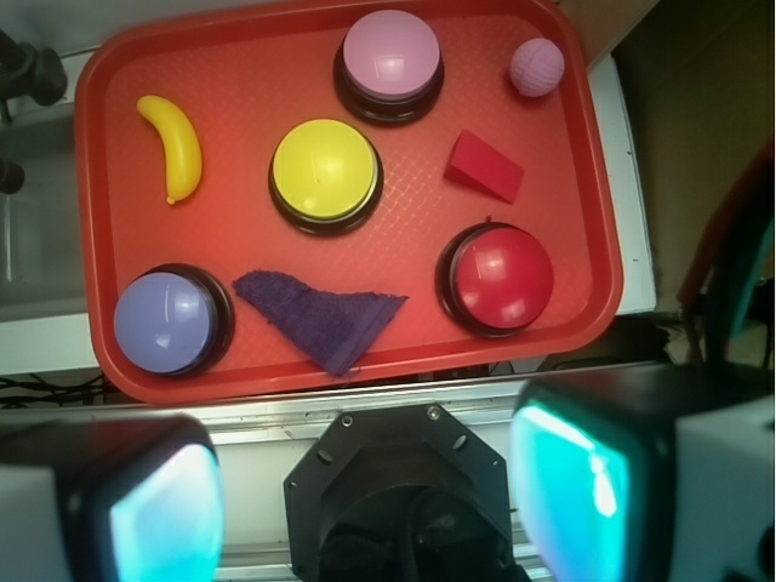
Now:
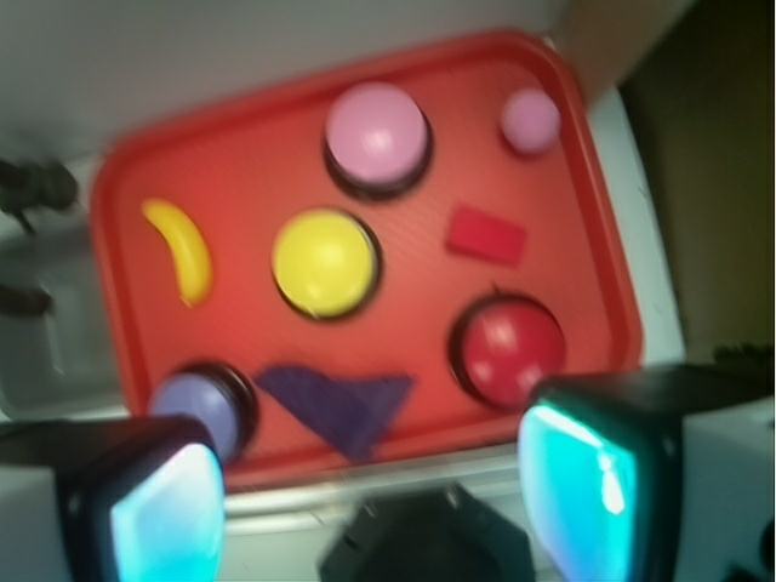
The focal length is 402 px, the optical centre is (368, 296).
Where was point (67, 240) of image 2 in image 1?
[46, 131]
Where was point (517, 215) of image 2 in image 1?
[515, 156]
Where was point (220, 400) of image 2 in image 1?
[195, 304]
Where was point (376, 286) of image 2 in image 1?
[374, 205]
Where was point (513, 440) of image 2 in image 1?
[493, 373]
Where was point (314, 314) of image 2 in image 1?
[307, 223]
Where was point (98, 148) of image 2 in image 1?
[97, 42]
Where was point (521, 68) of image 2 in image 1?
[530, 25]
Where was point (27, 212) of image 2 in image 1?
[8, 100]
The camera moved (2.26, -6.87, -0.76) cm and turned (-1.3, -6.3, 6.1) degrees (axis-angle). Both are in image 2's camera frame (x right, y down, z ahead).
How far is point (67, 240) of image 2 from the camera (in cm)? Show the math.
In image 1: (46, 131)
Lens distortion: too large to triangulate
Estimated depth ~ 34.7 cm
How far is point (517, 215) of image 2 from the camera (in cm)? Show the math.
In image 1: (515, 156)
Lens distortion: small
Without the rotation = (515, 156) rotated by (1.3, 6.3, -6.1) degrees = (551, 121)
Parallax in y = 121 - 215 = -94 px
Pixels from centre = 121 - 296 = -175 px
Depth = (focal length * move down - pixels from centre * move ahead) / parallax = (402 * (-6.87) - (-175) * (-0.76)) / (-94) = (-2761.74 - 133) / (-94) = -2894.74 / (-94) = 30.8 cm
